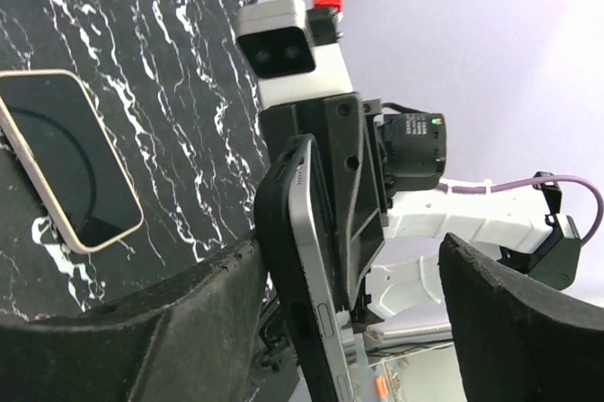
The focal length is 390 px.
The left/right displacement of the black phone case at x=274, y=240 relative to the tool tip is 1.0 in to the left.
The distance between the lens and the black phone case at x=274, y=240 is 5.3 in.
